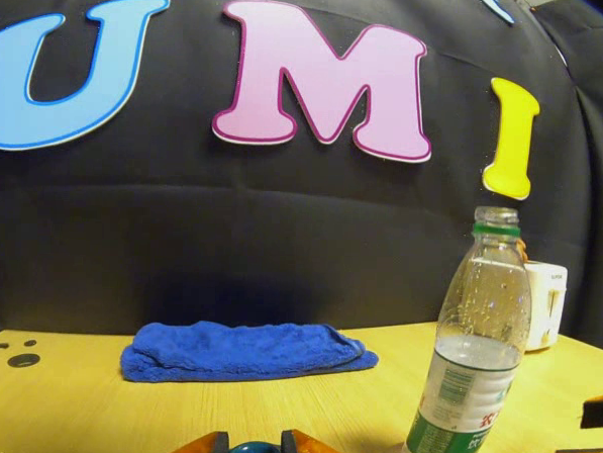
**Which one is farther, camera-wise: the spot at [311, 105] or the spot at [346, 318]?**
the spot at [346, 318]

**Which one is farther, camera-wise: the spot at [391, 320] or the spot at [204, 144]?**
the spot at [391, 320]

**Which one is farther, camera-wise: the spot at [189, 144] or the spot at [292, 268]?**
the spot at [292, 268]

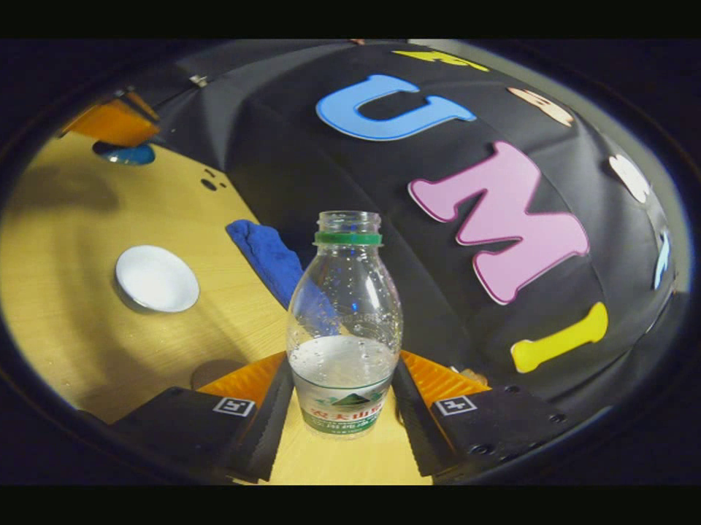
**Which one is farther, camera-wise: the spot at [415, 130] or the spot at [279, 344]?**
the spot at [415, 130]

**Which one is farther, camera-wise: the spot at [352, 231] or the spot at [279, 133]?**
the spot at [279, 133]

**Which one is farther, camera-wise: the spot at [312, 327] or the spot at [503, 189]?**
the spot at [503, 189]

